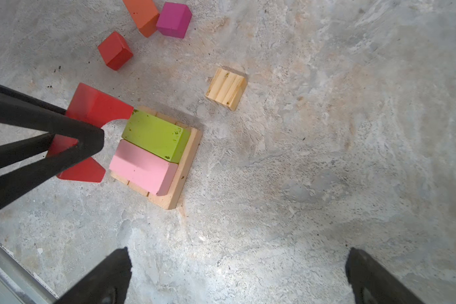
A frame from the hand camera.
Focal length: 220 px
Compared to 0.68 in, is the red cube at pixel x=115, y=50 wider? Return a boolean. true
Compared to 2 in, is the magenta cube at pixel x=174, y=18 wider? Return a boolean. false
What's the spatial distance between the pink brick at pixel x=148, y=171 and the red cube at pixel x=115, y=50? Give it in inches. 5.9 in
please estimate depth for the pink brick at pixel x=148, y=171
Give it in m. 0.198 m
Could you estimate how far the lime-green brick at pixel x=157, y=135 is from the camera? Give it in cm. 20.3 cm
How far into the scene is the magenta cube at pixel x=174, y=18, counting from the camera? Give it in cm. 24.3 cm
